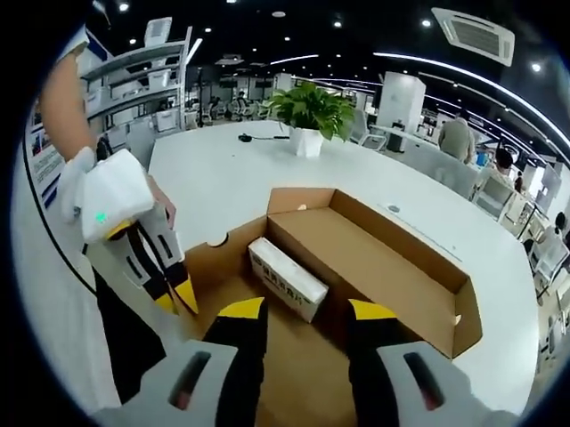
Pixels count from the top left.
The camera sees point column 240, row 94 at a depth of 17 feet.
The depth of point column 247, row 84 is 16 feet.
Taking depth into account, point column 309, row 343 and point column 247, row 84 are 23 feet apart.
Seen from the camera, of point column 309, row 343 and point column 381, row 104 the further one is point column 381, row 104.
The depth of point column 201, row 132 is 4 feet.
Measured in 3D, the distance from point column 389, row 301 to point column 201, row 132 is 5 feet.
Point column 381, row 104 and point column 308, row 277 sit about 19 feet from each other.
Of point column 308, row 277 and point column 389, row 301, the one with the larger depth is point column 308, row 277.
